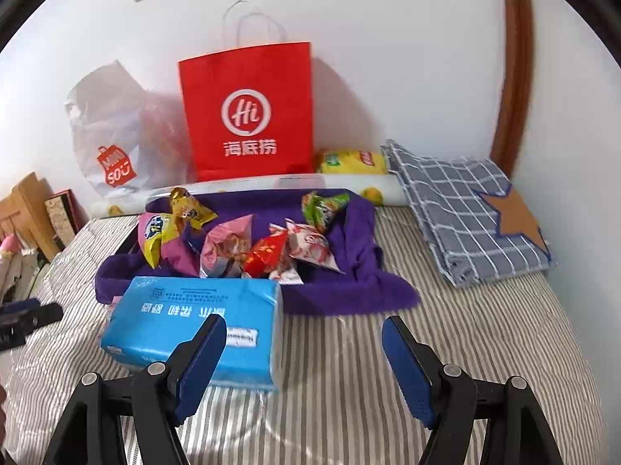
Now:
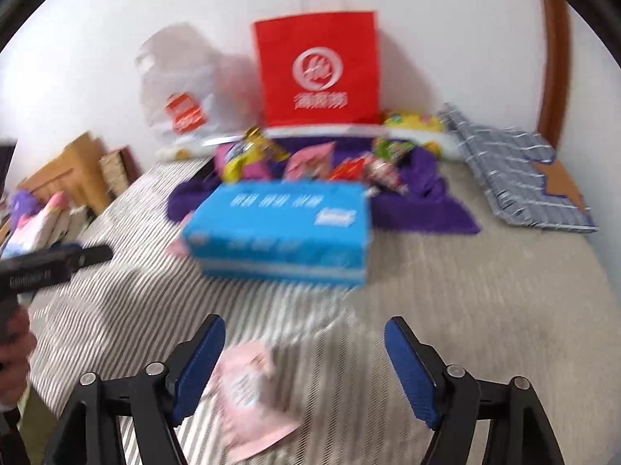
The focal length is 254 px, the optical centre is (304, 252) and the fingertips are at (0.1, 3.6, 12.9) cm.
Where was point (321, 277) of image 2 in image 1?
[235, 385]
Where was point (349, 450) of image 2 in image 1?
out of view
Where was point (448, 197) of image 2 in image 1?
[382, 270]
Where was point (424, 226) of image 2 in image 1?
[353, 308]
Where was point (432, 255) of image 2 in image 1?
[362, 340]
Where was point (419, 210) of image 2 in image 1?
[346, 295]
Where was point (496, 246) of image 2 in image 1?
[438, 316]
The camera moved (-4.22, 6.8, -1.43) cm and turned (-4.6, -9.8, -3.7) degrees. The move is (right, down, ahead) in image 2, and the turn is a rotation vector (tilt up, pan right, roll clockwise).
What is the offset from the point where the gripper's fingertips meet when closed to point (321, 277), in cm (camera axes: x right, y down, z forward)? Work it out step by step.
Same point in image 1: (235, 385)
Lens distortion: too large to triangulate
Depth ≈ 20.3 cm
Right of the camera = (x − centre x) × depth / focal length = (321 − 304) × 20.3 / 254 = 1.4 cm
Down from the camera = (y − centre y) × depth / focal length = (277 − 252) × 20.3 / 254 = 2.0 cm
From the fingertips = (right, down, depth) − fingertips = (1.4, 2.0, 20.3) − (0.1, 3.6, 12.9) = (1.3, -1.6, 7.4) cm
Is that point where the fingertips would close? no
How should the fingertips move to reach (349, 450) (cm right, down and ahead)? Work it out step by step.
Same point in image 1: out of view, so can't triangulate
Depth ≈ 11.8 cm
Right of the camera ≈ 2.7 cm
Down from the camera ≈ 12.0 cm
From the fingertips = (right, down, depth) − fingertips = (2.7, 12.0, 11.8) − (0.1, 3.6, 12.9) = (2.6, 8.4, -1.1) cm
Is that point where the fingertips would close? no
